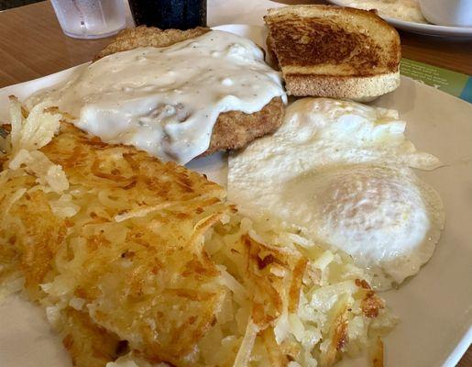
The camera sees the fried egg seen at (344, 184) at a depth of 0.330m.
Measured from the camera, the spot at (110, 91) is 0.377m away.
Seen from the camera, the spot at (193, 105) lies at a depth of 0.365m.
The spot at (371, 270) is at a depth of 0.305m.
